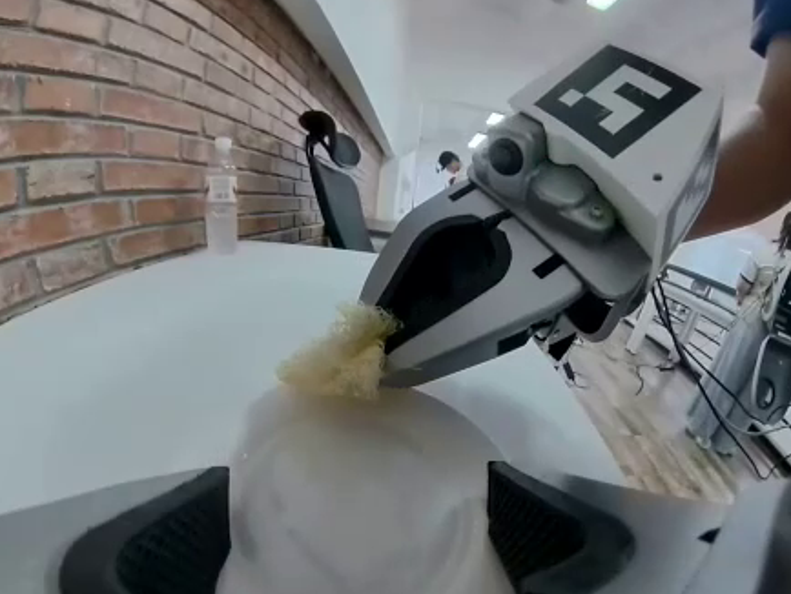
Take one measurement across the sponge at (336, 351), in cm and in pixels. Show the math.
Physical size ~ 4.9 cm
Edges: (323, 398), (351, 302)
Size in pixels = sqrt((351 - 323)**2 + (398 - 302)**2) = 100 px
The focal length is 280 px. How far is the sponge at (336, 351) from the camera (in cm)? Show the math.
Depth = focal length * physical size / size in pixels = 280 * 4.9 / 100 = 13.7 cm
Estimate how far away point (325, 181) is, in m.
0.663
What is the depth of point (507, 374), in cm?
21.6
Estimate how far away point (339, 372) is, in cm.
12.8
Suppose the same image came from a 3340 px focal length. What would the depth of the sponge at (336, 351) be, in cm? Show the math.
Depth = focal length * physical size / size in pixels = 3340 * 4.9 / 100 = 163.7 cm
